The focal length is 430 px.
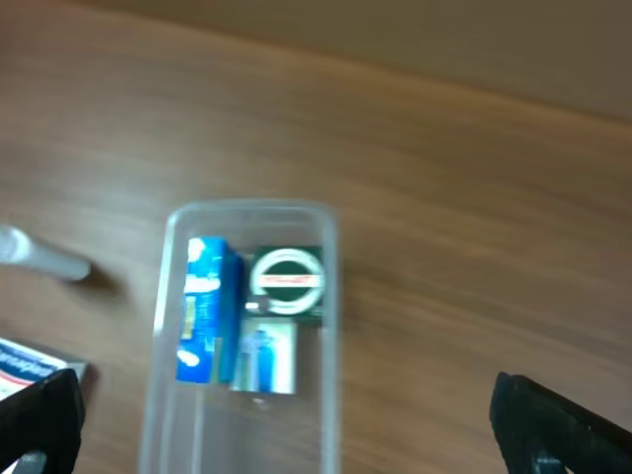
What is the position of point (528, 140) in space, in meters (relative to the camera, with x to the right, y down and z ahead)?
(0.217, -0.099, 0.443)

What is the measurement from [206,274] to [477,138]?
306mm

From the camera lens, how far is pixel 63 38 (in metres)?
0.508

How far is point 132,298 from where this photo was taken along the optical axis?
1.362ft

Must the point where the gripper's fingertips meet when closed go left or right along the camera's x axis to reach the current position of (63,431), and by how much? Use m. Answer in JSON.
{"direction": "left", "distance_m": 0.047}

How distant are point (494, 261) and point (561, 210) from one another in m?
0.086

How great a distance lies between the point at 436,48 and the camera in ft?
1.392

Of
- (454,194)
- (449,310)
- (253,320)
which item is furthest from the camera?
(454,194)

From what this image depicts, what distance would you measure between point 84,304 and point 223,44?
328 mm

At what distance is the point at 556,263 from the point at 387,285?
158 mm

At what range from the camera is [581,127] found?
1.459 feet

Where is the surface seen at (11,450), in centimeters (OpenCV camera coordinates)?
(-5.1, 3.6, 6.9)

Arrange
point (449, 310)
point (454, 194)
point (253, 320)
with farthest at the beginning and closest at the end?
point (454, 194) > point (449, 310) > point (253, 320)

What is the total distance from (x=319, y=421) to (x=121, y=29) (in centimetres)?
49.8

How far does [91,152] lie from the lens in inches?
18.20

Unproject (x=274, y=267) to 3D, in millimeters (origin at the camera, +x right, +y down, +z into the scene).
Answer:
(-35, 26, 359)

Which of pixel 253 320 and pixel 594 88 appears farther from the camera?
pixel 594 88

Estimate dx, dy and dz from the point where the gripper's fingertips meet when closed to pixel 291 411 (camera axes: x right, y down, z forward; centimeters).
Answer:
(-1.8, 12.1, 28.6)

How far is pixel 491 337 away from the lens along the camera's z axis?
1.285 feet

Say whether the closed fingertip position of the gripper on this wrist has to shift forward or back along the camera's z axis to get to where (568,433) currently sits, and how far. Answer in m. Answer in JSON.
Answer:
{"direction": "back", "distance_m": 0.022}

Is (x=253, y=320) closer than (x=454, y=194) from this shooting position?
Yes

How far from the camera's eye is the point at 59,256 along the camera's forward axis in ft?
1.235

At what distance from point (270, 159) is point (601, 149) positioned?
33.4cm

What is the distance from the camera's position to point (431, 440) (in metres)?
0.370

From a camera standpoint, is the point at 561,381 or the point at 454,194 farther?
the point at 454,194

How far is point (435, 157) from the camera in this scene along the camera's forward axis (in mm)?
443

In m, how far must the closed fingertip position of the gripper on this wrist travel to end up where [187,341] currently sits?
0.247
